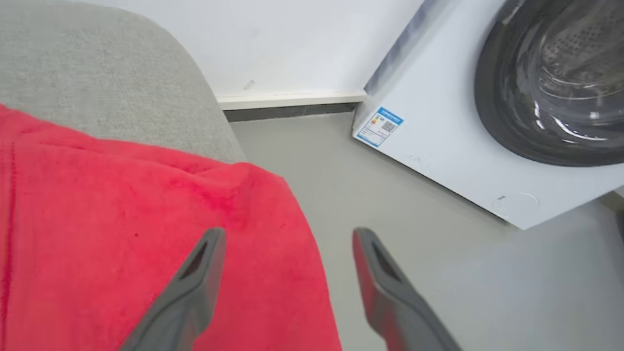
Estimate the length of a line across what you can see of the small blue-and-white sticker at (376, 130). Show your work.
Physical size: about 10.6 cm
Opposite edges: (365, 142), (392, 113)
Size in pixels = sqrt((392 - 365)^2 + (142 - 113)^2) = 40 px
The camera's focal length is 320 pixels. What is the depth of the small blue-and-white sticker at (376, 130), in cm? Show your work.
Depth = focal length * physical size / size in pixels = 320 * 10.6 / 40 = 84.8 cm
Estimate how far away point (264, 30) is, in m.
0.591
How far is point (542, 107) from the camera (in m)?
0.615
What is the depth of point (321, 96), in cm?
81.9
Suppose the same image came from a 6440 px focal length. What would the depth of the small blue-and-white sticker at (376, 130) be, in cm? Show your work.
Depth = focal length * physical size / size in pixels = 6440 * 10.6 / 40 = 1706.6 cm
